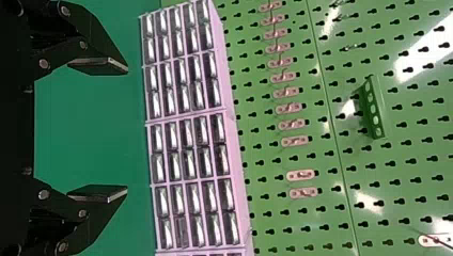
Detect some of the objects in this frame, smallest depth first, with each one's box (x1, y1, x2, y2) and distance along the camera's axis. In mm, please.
1. green tool holder: [342, 75, 386, 139], 626 mm
2. green pegboard: [216, 0, 453, 256], 651 mm

